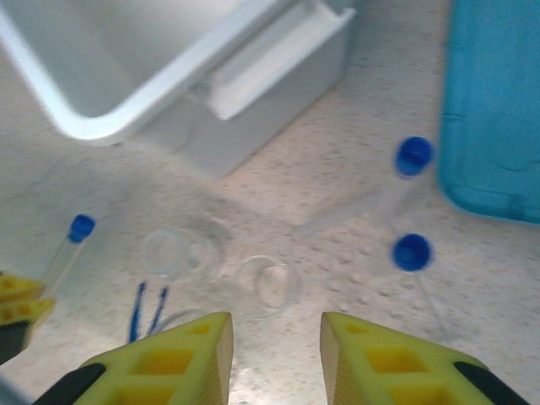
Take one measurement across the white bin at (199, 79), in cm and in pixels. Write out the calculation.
Actual size ~ 23.9 cm
Edges: (32, 89), (326, 89)
Size in the image = 326 - 32 = 294 px
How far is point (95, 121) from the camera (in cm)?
17.3
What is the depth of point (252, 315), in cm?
30.1
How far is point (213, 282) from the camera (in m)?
0.316
